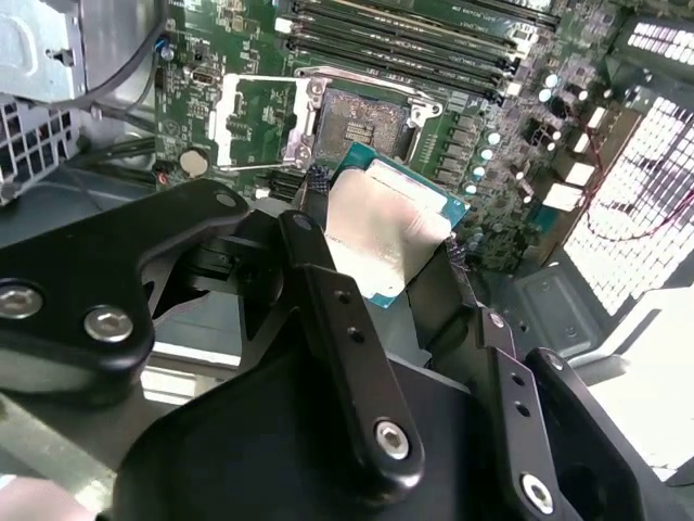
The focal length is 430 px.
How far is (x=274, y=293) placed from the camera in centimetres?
11.0

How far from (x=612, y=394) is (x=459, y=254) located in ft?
0.538

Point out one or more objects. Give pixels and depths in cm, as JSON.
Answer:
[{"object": "cpu cover", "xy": [255, 121], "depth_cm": 30.3}]

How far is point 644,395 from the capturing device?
243 mm

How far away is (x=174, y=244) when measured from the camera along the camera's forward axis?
83 mm

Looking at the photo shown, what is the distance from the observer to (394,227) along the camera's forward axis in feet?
0.477

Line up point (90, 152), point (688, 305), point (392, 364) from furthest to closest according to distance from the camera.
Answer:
point (90, 152)
point (688, 305)
point (392, 364)

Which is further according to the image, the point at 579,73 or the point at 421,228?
the point at 579,73

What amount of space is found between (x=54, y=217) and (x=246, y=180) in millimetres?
135

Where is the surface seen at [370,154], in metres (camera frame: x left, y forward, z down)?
(-0.008, 0.136, -0.033)

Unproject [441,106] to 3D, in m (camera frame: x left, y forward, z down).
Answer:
(-0.066, 0.293, -0.103)

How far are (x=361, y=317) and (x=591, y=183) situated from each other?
0.274m

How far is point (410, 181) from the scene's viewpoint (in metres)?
0.139

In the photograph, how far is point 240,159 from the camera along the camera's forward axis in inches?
12.59

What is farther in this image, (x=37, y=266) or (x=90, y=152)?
(x=90, y=152)

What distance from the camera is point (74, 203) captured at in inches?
12.39

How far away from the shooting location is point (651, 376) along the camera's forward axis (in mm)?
238

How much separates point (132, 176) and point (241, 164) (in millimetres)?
97
